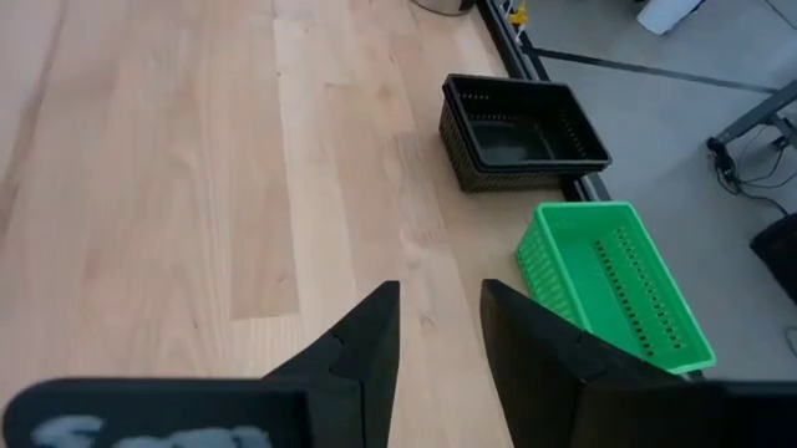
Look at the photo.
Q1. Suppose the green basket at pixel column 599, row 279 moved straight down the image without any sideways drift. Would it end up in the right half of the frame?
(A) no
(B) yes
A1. B

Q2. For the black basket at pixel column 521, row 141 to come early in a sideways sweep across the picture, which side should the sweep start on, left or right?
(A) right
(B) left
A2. A

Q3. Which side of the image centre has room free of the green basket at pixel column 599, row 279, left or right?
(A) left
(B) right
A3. A

